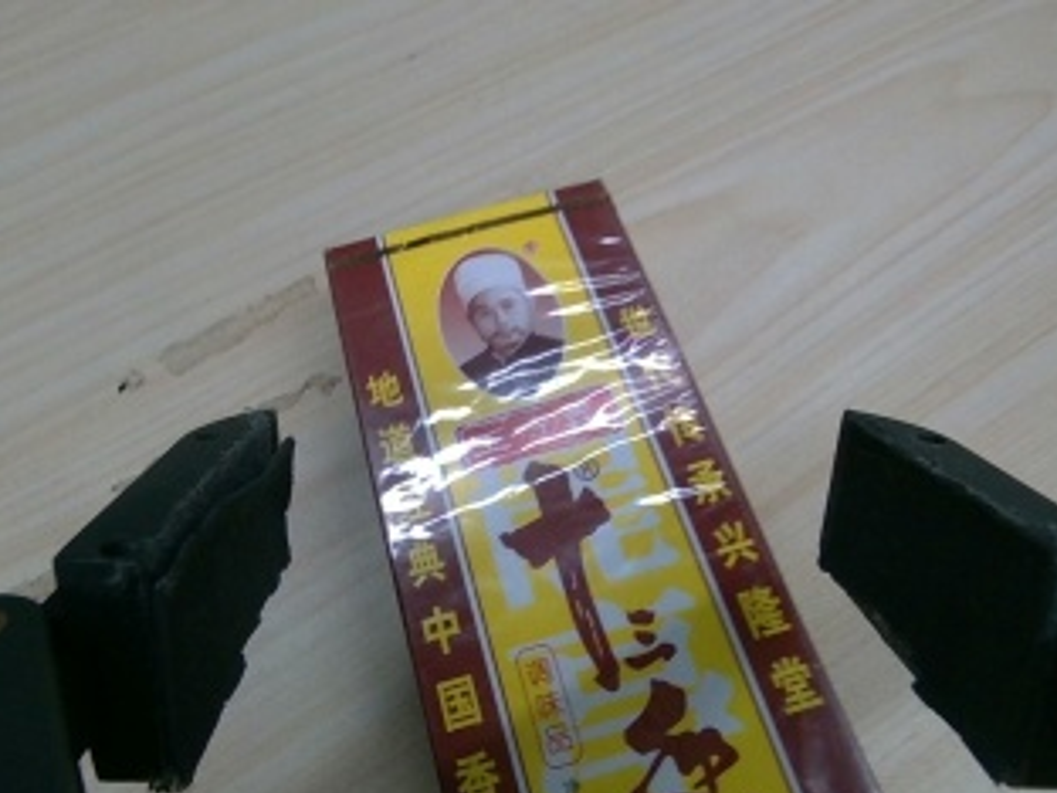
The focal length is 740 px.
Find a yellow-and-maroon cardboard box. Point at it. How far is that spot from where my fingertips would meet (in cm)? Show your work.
Where the fingertips would meet: pixel (554, 455), depth ~ 11.4 cm
Yellow-and-maroon cardboard box: pixel (625, 679), depth ~ 10.9 cm
Forward = object depth - fingertip depth = 10.9 - 11.4 = -0.5 cm
Right of the fingertips ~ 1.0 cm
Down from the fingertips ~ 3.3 cm
Total distance = sqrt(forward**2 + right**2 + down**2) = sqrt((-0.5)**2 + 1.0**2 + 3.3**2) = 3.5 cm
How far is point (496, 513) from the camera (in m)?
0.120
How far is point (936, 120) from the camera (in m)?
0.184
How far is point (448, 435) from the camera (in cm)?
12.6
